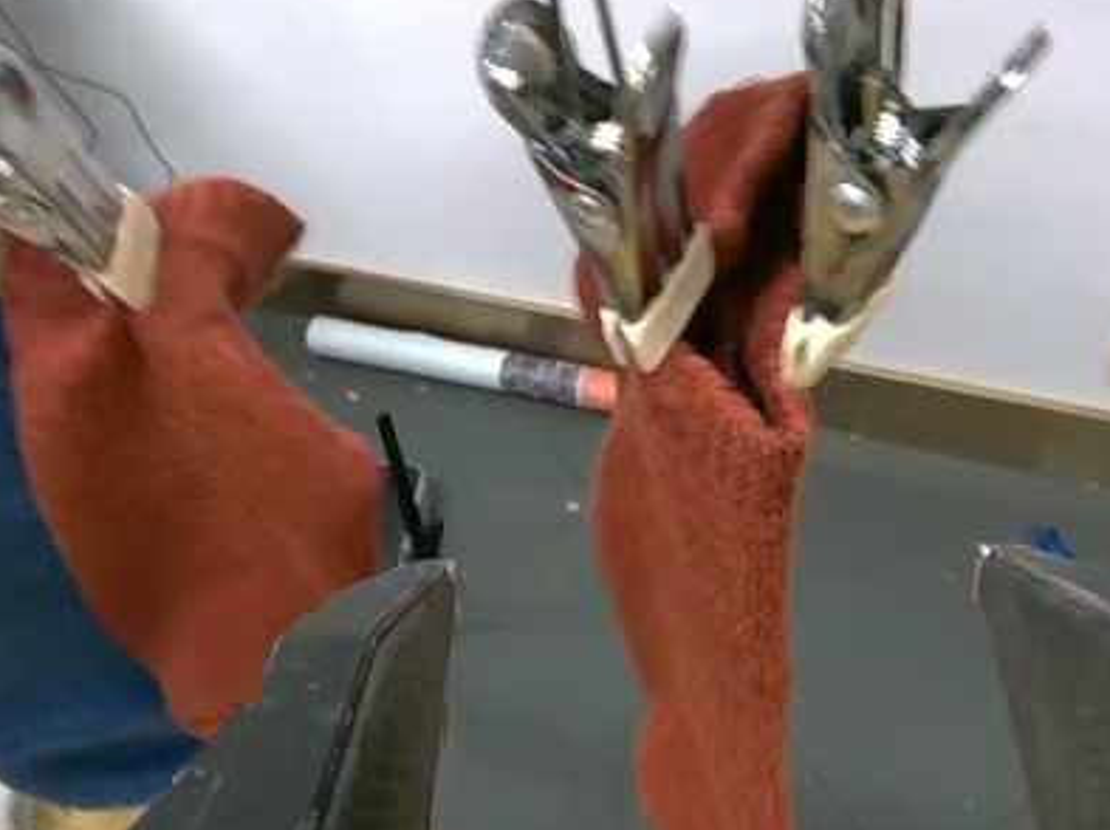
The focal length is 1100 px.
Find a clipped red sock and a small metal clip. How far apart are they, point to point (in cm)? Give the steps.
Clipped red sock: pixel (207, 503), depth ≈ 23.4 cm
Small metal clip: pixel (603, 139), depth ≈ 13.7 cm
Offset across the image ≈ 9.9 cm
Depth offset = 23.4 − 13.7 = 9.7 cm
Straight-line distance = √(offset across the image² + depth offset²) = √(9.9² + 9.7²) = 13.9 cm
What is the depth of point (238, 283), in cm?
22.0
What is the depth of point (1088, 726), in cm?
8.3
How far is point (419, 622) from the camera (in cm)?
8.9
